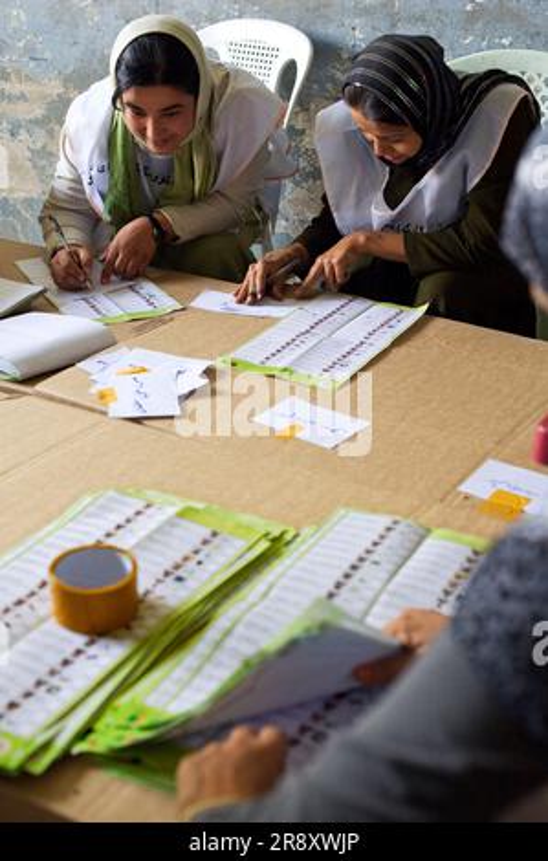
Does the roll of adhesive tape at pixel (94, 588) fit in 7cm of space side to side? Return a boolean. False
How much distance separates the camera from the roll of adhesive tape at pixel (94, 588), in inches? Close to 70.2in.
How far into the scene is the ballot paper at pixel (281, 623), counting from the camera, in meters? Roughly 1.781m.
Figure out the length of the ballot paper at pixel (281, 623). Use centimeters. It's 47.1cm long.
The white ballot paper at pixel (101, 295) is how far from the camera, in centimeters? 259.9cm or so.
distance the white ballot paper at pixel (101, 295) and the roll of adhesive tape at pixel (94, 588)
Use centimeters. My estimate is 89.7cm.
